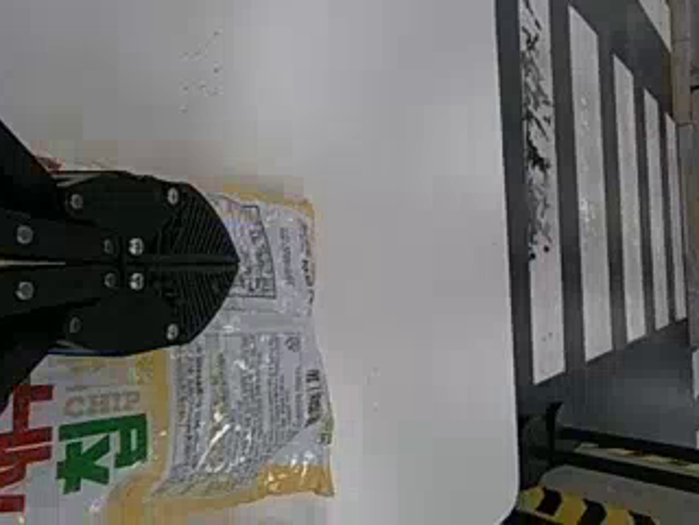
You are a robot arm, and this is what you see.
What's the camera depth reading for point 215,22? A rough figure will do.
31 cm

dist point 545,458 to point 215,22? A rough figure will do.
231 cm

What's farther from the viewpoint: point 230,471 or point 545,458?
Point 545,458

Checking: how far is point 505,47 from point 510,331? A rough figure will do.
211 cm

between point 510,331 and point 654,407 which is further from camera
Point 654,407

